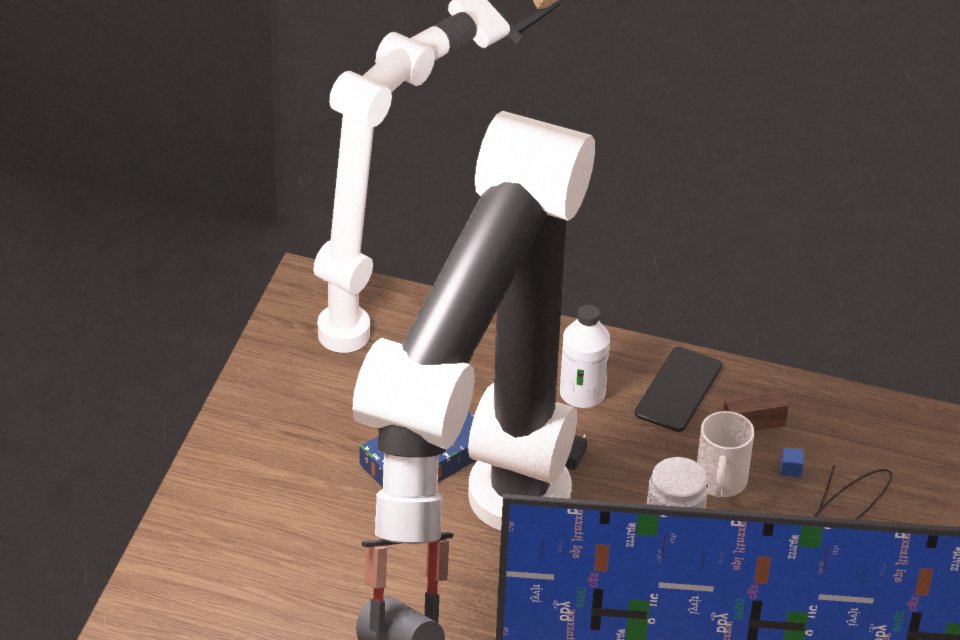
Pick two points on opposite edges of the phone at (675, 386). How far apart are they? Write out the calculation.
Physical size ≈ 7.7 cm
Endpoints: (656, 375), (700, 402)
Size in the image = √((700 − 656)² + (402 − 375)²) = 52 px
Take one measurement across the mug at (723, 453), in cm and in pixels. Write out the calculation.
Physical size ≈ 7.2 cm
Endpoints: (698, 451), (750, 457)
Size in the image = √((750 − 698)² + (457 − 451)²) = 52 px
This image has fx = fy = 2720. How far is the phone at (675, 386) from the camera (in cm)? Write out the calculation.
Distance from the camera = focal length × physical size ÷ size in the image = 2720 × 7.7 ÷ 52 = 402.8 cm
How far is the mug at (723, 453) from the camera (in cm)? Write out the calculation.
Distance from the camera = focal length × physical size ÷ size in the image = 2720 × 7.2 ÷ 52 = 376.6 cm
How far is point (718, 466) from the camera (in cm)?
370.5
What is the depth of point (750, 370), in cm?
395.8
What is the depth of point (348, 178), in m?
3.78
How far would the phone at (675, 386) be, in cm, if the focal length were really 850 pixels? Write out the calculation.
Distance from the camera = focal length × physical size ÷ size in the image = 850 × 7.7 ÷ 52 = 125.9 cm
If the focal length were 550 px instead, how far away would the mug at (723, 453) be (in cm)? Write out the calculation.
Distance from the camera = focal length × physical size ÷ size in the image = 550 × 7.2 ÷ 52 = 76.2 cm
